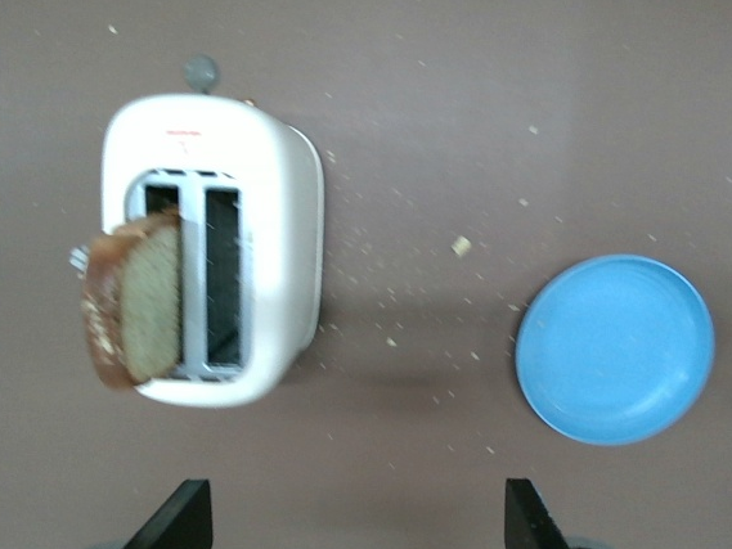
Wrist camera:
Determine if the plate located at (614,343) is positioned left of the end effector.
no
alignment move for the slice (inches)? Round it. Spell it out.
left by six inches; up by two inches
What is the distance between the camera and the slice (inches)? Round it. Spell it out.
twelve inches
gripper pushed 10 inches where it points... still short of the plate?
yes
